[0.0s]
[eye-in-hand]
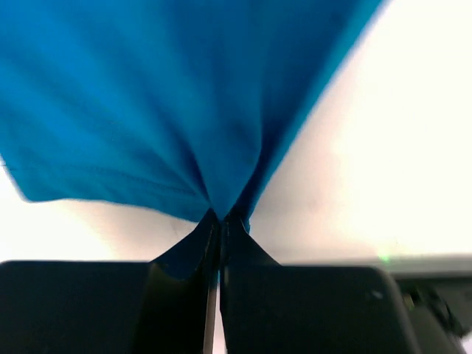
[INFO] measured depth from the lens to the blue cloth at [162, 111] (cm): 12.6
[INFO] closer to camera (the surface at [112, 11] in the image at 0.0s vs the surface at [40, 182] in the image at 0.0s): surface at [112, 11] in the image at 0.0s
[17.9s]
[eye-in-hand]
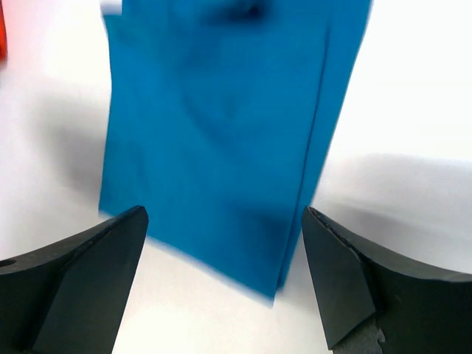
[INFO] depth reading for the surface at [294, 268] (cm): 23.9
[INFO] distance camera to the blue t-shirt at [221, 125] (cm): 24.9
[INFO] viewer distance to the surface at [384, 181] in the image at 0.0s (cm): 15.6
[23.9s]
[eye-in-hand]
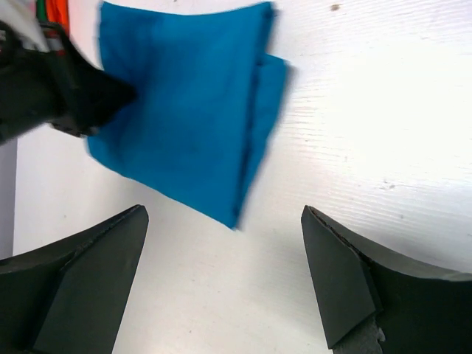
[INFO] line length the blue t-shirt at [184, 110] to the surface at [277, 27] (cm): 12.3
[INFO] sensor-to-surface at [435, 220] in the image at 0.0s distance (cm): 17.7
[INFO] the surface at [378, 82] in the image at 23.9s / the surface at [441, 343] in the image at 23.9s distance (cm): 21.2
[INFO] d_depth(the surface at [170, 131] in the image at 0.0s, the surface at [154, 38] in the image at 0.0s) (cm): 2.3
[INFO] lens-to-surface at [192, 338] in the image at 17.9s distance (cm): 30.3
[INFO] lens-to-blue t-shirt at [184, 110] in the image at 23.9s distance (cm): 30.7
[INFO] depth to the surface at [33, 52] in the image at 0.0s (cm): 11.2
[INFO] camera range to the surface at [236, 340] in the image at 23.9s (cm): 30.3
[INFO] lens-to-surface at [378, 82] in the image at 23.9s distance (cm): 22.3
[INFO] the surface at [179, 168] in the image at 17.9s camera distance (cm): 27.6
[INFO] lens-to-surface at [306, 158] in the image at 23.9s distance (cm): 25.7
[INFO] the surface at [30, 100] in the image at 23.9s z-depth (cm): 23.6
